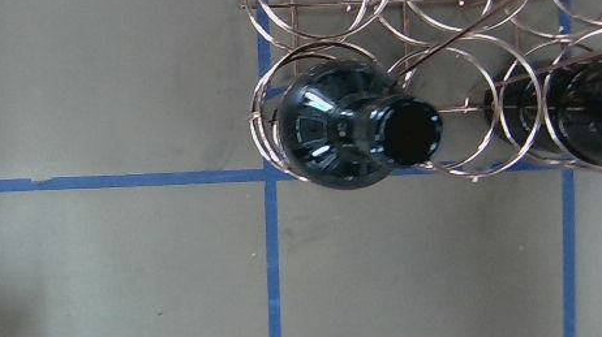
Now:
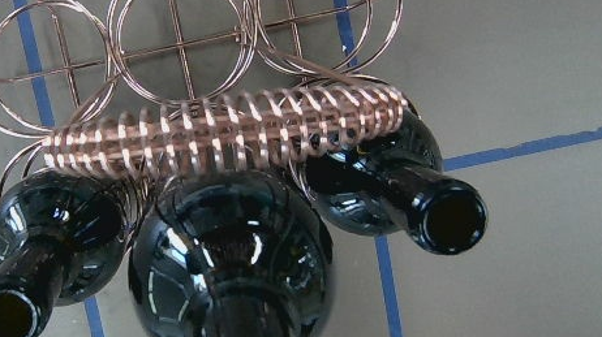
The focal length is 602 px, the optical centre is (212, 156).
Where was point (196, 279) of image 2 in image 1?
out of view
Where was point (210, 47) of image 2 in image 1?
[433, 6]
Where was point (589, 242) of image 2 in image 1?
out of view
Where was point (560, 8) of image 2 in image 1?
out of view
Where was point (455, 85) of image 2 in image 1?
out of view
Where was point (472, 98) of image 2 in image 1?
out of view
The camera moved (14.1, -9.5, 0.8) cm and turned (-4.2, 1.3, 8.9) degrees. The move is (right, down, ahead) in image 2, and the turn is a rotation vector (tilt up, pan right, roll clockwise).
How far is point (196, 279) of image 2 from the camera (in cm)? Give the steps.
Match in image 1: out of view, so can't triangulate
Estimated depth ≈ 18.4 cm
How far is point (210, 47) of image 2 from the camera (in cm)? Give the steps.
Match in image 1: (433, 6)
Lens distortion: small
With the camera's turn undone = (433, 6) rotated by (4.2, -1.3, -8.9) degrees = (393, -72)
Shift in x = 393 − 210 = 183 px
Pixels from centre = 393 − 212 = 181 px
Depth = (focal length × move right − pixels from centre × move ahead) / shift = (602 × 14.1 − 181 × 0.8) / 183 = (8488.2 − 144.8) / 183 = 8343.4 / 183 = 45.6 cm
